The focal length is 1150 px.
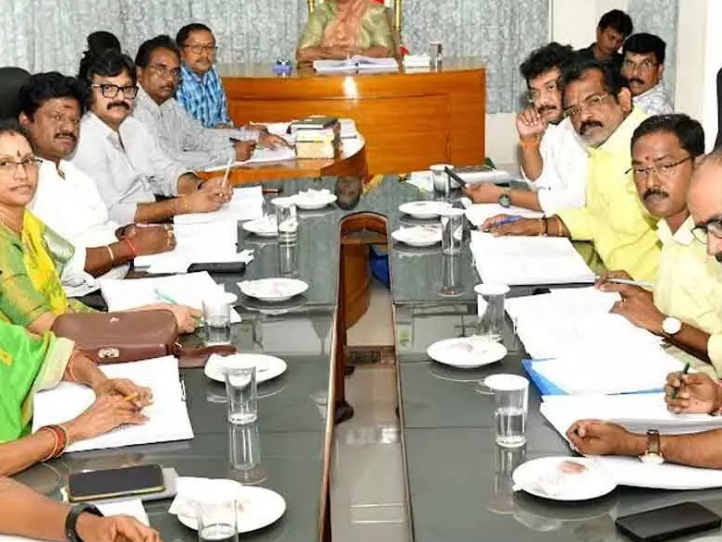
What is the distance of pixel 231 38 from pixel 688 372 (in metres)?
6.37

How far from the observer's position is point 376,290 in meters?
5.42

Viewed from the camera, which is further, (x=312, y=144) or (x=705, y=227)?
(x=312, y=144)

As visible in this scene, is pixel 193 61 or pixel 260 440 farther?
pixel 193 61

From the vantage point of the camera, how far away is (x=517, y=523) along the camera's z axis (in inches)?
66.9

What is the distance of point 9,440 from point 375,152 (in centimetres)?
430

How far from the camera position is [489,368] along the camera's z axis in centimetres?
231

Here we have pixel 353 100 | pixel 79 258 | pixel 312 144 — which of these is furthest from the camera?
pixel 353 100

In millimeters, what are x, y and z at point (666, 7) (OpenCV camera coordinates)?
(1666, -1434, 6336)

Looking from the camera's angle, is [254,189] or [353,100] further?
[353,100]

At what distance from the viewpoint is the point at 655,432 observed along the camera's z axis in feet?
6.15

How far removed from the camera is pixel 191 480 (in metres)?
1.82

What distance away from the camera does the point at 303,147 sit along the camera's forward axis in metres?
4.77

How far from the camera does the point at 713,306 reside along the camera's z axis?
102 inches

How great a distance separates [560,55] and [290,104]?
2.03m

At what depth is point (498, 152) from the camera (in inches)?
328

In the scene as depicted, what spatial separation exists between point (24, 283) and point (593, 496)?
136 cm

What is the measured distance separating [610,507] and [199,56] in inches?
156

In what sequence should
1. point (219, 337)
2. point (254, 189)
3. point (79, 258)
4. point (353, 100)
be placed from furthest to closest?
point (353, 100) > point (254, 189) > point (79, 258) > point (219, 337)

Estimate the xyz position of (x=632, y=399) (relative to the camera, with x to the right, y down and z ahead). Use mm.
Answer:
(491, 232, 2107)

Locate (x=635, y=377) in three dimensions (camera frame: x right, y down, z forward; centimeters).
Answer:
(51, 20, 218)

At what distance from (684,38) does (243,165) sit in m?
2.45

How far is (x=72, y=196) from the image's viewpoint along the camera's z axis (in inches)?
138
